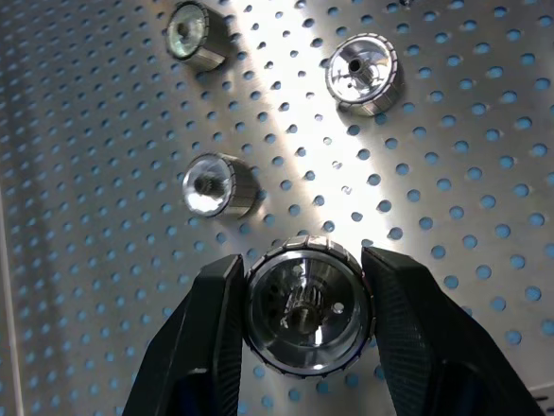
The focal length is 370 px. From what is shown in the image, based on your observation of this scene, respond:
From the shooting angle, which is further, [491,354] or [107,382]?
[107,382]

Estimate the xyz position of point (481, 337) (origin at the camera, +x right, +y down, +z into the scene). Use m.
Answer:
(0.037, 0.023, 0.067)

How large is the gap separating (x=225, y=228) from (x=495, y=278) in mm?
155

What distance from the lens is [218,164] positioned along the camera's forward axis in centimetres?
22.6

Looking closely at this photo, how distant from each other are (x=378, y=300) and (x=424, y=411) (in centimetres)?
2.9

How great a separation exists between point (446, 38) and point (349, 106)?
0.219 feet

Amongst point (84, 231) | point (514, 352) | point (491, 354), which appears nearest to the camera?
point (491, 354)

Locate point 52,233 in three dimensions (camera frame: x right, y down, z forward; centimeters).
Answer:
(-18.1, 2.0, 29.5)

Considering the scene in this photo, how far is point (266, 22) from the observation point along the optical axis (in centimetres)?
26.1

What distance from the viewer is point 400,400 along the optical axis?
0.07 m

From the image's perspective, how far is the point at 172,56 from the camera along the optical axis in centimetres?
26.5

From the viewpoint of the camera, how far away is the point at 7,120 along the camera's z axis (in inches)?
13.14

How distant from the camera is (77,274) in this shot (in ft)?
0.92

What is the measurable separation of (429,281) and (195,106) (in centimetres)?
23.2

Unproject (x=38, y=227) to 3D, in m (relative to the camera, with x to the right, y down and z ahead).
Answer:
(-0.197, 0.016, 0.300)

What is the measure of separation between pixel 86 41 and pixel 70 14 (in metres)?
0.04

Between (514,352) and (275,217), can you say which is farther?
(275,217)

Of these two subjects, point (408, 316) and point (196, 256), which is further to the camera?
point (196, 256)

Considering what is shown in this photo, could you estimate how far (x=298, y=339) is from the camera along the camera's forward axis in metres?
0.09

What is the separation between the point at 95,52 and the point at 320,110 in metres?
0.21

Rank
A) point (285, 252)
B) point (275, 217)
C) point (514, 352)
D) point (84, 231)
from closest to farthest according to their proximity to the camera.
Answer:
point (285, 252) < point (514, 352) < point (275, 217) < point (84, 231)

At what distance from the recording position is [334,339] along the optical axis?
0.297ft

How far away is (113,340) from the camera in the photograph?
0.26 meters
